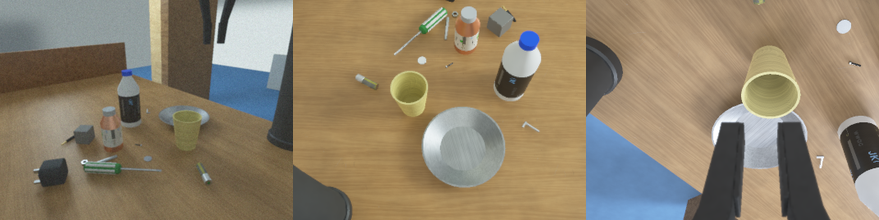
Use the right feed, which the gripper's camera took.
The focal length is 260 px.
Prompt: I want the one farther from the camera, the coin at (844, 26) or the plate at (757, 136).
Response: The plate sits farther back.

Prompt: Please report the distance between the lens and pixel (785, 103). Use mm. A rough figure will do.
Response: Somewhere near 320 millimeters.

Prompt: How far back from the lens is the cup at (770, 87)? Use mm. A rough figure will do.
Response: Approximately 351 millimeters.

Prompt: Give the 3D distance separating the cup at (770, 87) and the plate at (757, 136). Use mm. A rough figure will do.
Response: Approximately 125 millimeters.

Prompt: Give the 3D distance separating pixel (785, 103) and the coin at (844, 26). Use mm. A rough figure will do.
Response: Approximately 124 millimeters.

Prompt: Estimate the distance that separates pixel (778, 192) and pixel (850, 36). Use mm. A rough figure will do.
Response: 364 millimeters or so.

